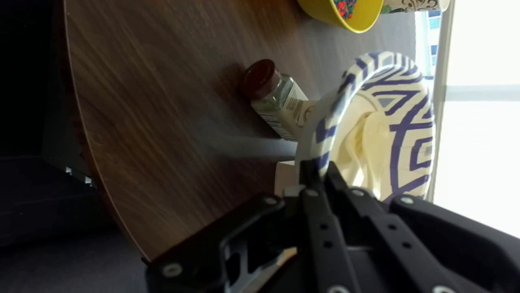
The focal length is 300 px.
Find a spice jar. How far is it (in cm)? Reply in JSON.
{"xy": [269, 88], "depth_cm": 29.9}
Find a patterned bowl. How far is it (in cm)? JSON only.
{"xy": [382, 79], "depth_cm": 19.5}
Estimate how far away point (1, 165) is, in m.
0.93
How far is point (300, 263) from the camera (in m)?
0.09
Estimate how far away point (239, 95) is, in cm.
31.6
